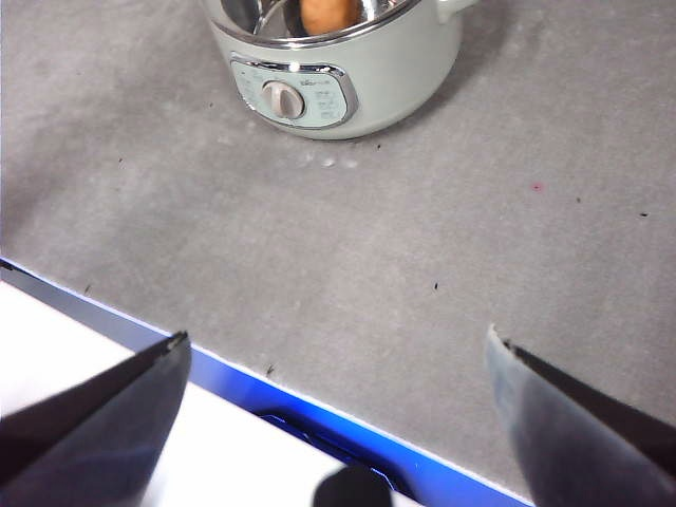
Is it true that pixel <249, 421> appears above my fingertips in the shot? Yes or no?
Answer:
no
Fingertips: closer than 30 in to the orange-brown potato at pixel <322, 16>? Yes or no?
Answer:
yes
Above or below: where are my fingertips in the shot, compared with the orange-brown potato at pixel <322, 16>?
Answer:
below
